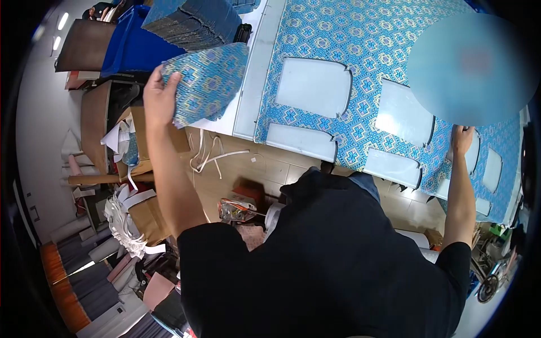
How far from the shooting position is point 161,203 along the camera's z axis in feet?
1.01

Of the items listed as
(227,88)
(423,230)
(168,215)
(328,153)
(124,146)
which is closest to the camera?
(168,215)

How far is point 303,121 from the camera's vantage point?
0.49 m

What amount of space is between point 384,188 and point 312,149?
1087mm

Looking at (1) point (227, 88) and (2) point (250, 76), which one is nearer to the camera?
(1) point (227, 88)

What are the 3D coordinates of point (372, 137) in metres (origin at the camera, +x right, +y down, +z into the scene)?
(0.296, -0.085, 0.438)

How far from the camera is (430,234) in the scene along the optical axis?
1.01 meters

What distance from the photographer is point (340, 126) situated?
1.501ft

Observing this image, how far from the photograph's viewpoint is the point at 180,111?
1.116 ft

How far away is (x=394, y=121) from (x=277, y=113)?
1.186 feet

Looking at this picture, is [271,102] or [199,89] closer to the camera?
[199,89]

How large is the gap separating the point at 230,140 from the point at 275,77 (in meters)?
1.17

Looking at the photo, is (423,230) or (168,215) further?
(423,230)

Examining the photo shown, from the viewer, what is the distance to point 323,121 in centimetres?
47.0

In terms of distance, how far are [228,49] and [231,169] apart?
54.49 inches

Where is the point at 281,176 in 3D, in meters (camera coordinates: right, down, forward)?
(0.092, 0.086, 1.509)

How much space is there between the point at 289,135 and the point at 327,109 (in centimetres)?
13.9

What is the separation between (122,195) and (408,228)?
10.229ft

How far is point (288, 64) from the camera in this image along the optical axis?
469 mm

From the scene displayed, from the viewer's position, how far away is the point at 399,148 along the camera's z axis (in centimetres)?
41.3

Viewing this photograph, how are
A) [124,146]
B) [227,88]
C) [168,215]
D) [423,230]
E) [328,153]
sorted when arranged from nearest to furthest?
[168,215], [227,88], [328,153], [423,230], [124,146]

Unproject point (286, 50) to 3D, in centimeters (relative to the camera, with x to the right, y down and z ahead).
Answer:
(5.0, -36.6, 45.3)

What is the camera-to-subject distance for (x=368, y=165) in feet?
1.49
